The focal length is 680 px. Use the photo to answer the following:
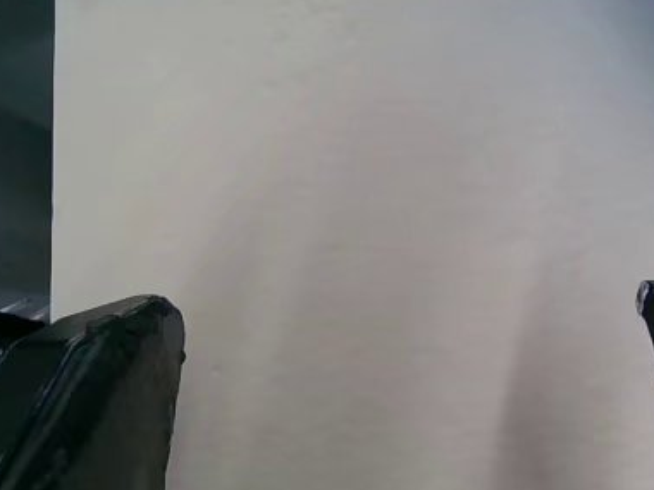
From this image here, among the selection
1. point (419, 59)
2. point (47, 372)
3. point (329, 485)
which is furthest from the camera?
point (419, 59)

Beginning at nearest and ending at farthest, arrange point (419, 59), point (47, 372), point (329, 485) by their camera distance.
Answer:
point (47, 372)
point (329, 485)
point (419, 59)

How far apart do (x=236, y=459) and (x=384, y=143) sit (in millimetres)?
95

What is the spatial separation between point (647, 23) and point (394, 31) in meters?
0.08

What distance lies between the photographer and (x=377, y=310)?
168mm

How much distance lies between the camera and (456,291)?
6.57 inches

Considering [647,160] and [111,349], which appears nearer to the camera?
[111,349]

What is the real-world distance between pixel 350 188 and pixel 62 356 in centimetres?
12.6

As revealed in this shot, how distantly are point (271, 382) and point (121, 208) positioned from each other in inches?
2.83

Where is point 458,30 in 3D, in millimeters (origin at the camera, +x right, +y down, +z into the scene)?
(41, -67, 210)

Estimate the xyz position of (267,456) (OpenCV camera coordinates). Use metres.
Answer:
(-0.013, 0.048, 0.154)

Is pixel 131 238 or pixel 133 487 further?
pixel 131 238

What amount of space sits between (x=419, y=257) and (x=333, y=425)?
0.158 ft

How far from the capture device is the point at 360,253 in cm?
17.7

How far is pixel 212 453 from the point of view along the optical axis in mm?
157

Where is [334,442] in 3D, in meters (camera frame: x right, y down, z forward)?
(0.002, 0.045, 0.153)

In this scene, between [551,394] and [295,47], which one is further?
[295,47]

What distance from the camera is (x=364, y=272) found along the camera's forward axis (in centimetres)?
17.4

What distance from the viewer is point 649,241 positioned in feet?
0.53

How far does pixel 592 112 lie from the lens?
184mm

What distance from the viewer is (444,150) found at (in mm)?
189

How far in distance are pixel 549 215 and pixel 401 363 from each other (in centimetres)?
5.5

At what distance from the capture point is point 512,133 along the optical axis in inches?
7.35
